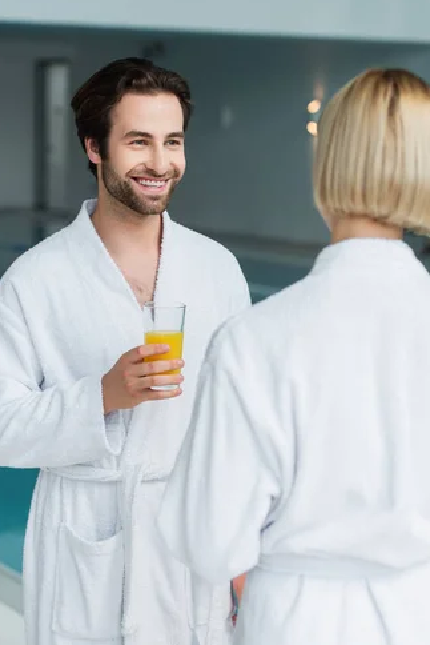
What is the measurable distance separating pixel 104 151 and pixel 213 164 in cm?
1522

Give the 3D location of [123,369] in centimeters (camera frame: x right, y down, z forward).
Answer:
(-13, 7, 179)

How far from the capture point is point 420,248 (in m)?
13.5

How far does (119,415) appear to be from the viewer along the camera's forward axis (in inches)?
78.8

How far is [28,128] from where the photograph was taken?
23.3m

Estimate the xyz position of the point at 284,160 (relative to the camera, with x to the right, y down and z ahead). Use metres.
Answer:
(0.88, -2.06, 15.74)

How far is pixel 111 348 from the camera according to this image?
80.5 inches

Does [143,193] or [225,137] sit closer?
[143,193]

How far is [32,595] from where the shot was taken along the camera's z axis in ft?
6.63

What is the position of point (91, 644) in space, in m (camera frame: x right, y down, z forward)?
(-0.20, 0.51, 1.98)

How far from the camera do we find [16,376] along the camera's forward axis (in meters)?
1.97

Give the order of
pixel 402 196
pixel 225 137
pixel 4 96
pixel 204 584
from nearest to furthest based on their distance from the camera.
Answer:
pixel 402 196 → pixel 204 584 → pixel 225 137 → pixel 4 96

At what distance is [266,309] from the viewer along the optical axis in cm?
134

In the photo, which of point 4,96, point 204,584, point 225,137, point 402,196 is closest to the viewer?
point 402,196

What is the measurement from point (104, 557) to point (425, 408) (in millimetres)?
765

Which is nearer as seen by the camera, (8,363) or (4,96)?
(8,363)

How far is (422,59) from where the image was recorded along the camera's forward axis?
13.7 m

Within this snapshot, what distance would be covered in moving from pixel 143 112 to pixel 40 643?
34.5 inches

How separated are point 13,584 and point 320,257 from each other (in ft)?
8.21

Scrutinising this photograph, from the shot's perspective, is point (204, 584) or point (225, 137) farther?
point (225, 137)

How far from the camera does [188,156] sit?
17.7m

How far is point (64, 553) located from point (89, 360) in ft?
1.03

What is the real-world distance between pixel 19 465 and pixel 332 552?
75cm
